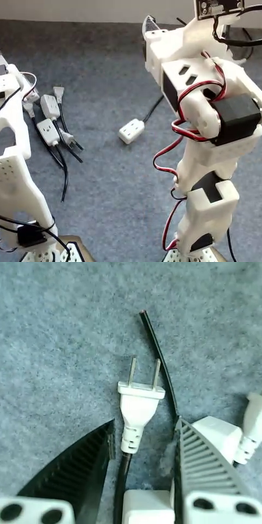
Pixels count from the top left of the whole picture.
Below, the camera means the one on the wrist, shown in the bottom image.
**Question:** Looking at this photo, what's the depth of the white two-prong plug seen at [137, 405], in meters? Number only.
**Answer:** 0.121

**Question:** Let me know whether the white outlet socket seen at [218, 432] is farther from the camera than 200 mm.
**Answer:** no

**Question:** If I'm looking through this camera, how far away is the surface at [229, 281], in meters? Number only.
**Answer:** 0.122

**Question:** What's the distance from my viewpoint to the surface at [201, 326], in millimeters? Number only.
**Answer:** 126

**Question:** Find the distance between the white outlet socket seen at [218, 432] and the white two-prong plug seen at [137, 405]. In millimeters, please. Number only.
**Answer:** 42

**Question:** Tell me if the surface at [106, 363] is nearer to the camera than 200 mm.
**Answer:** yes

